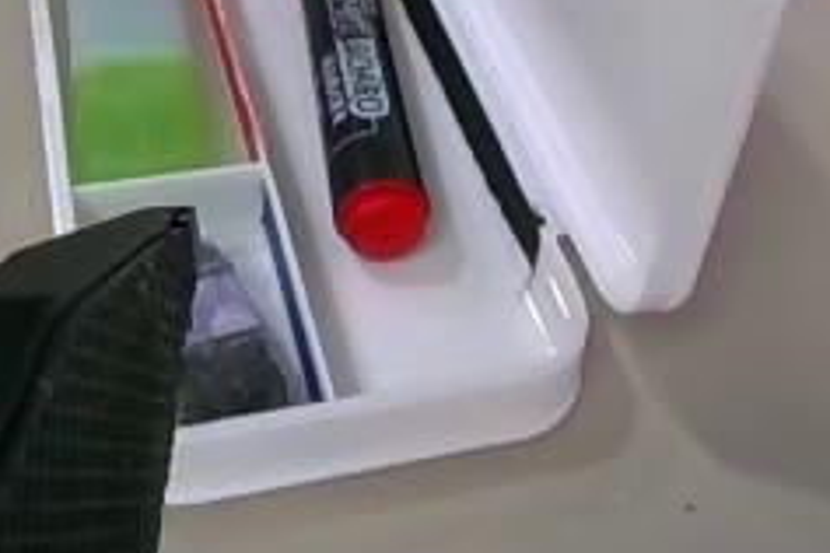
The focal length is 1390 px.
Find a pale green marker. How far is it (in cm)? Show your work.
Location: (138, 120)
Opposite edges: (68, 41), (186, 22)
Size in the image = √((186 − 68)² + (41 − 22)²) = 120 px
Physical size ≈ 2.4 cm
Distance from the camera = focal length × physical size / size in the image = 1390 × 2.4 / 120 = 27.8 cm
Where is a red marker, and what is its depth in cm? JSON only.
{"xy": [379, 208], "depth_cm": 25.5}
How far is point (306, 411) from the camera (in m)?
0.215
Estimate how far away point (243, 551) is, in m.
0.213
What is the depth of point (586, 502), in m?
0.226
